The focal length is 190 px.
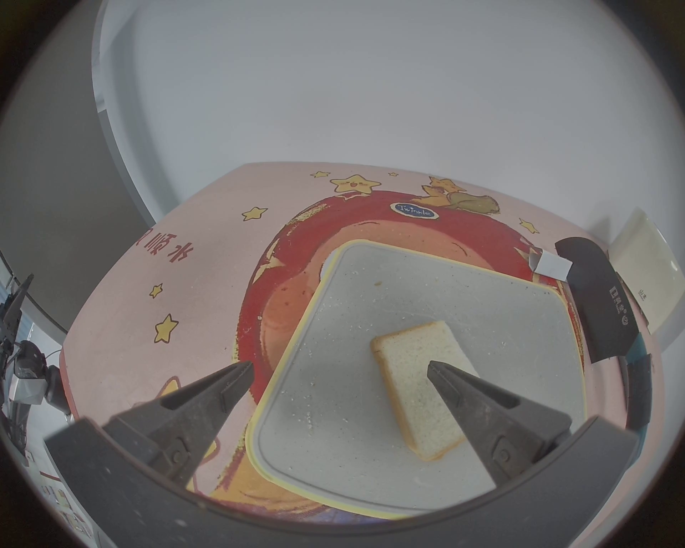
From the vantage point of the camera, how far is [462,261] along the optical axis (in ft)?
0.56

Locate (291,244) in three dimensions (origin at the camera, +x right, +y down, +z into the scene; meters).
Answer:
(-0.053, -0.031, 0.192)

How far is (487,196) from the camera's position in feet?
0.93

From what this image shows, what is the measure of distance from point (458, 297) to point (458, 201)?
0.20 metres

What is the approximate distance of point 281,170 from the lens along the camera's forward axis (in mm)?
359

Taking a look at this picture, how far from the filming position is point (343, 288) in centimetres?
15.0

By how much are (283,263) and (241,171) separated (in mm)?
368

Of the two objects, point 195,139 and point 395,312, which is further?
point 195,139

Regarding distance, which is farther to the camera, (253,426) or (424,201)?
(424,201)

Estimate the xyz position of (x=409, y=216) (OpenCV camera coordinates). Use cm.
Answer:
(8.7, -7.4, 22.5)

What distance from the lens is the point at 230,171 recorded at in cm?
39.5

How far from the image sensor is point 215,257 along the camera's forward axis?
7.24 inches

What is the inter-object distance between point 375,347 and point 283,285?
3.61 inches

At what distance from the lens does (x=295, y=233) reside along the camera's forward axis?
0.670ft

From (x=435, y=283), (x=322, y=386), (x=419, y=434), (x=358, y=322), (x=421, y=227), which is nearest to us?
(x=419, y=434)

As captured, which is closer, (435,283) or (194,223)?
(435,283)

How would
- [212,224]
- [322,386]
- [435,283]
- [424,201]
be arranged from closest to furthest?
[322,386] < [435,283] < [212,224] < [424,201]

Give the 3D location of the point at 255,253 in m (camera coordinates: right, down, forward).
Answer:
(-0.091, -0.022, 0.185)

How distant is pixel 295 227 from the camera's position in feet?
0.70

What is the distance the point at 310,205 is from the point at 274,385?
8.65 inches

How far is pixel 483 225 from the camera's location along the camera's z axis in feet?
0.71

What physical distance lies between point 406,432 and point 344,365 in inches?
2.09

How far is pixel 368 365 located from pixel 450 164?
1.313 ft
